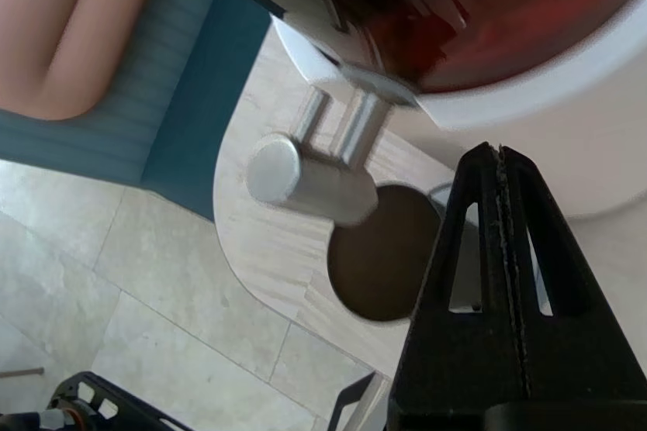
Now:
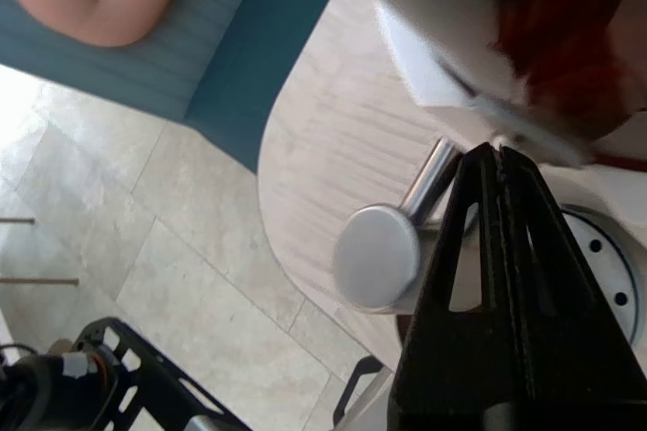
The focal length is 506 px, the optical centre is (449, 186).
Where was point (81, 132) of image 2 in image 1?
[34, 217]
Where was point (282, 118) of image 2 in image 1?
[231, 153]
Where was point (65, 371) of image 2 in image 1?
[42, 425]
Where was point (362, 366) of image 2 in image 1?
[343, 398]
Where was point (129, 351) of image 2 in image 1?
[105, 401]
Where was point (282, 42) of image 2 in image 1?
[229, 95]
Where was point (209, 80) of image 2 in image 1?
[162, 140]
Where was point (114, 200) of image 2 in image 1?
[75, 279]
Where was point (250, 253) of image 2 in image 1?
[222, 310]
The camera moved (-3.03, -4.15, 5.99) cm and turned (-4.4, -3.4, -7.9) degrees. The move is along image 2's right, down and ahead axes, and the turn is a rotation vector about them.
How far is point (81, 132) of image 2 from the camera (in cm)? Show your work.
Match in image 1: (34, 217)
Lens distortion: small
Without the rotation = (34, 217) rotated by (4.4, 3.4, 7.9) degrees = (83, 125)
Disparity in y = 125 - 132 = -7 px, too small to triangulate
Depth ≈ 231.4 cm
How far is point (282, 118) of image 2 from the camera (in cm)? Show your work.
Match in image 1: (231, 153)
Lens distortion: small
Without the rotation = (231, 153) rotated by (4.4, 3.4, 7.9) degrees = (273, 88)
Disparity in y = 88 - 118 = -30 px
Pixels from centre = 88 - 186 = -98 px
Depth = (focal length · move down - pixels from centre · move ahead) / disparity = (506 · (-4.15) - (-98) · 5.99) / (-30) = (-2099.9 - (-587.02)) / (-30) = -1512.88 / (-30) = 50.4 cm
